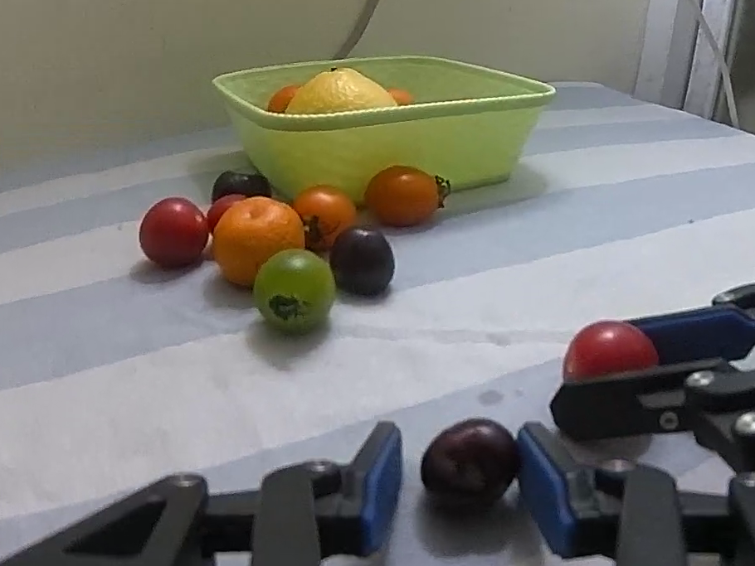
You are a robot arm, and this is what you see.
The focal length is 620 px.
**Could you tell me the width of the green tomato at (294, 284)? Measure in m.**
I'd say 0.029m.

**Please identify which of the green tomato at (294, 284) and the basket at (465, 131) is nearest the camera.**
The green tomato, by the look of it.

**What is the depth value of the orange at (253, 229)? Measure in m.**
Maybe 0.230m.

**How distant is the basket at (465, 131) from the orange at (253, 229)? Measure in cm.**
About 13.1cm, straight-line.

